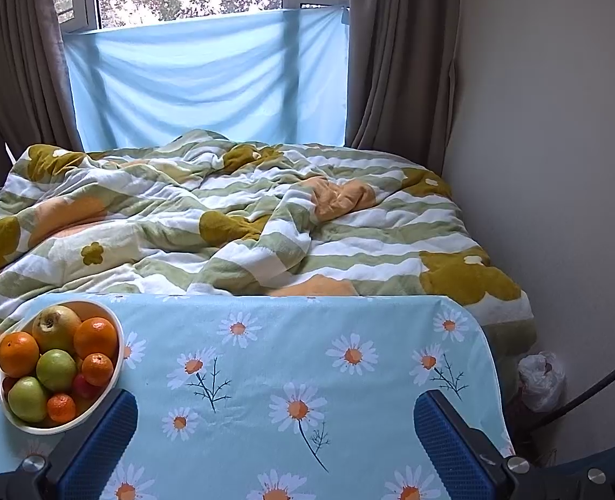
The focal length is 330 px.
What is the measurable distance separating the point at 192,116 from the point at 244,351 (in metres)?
1.362

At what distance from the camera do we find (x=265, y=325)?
1.338 feet

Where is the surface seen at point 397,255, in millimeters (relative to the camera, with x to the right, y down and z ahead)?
(223, 9, 799)

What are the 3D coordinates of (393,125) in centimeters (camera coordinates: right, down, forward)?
(38.9, -56.1, 137.9)

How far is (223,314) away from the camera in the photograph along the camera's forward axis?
1.368 ft

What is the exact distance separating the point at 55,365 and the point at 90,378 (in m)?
0.050

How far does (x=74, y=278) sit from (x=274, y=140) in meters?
1.117

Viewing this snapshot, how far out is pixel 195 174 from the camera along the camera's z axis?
3.527ft

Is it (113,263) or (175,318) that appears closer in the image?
(175,318)

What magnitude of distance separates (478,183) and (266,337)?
1.037 meters

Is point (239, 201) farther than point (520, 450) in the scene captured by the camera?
Yes

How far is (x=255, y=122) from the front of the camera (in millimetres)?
1476

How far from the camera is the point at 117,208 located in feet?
2.898

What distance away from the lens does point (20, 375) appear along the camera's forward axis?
0.251 metres

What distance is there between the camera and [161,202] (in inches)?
35.76

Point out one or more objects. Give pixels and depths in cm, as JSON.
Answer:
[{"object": "daisy cloth", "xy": [299, 357], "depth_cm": 37.6}]

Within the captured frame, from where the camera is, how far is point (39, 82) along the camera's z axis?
96.4 cm

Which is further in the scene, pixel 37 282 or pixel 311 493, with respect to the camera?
pixel 37 282
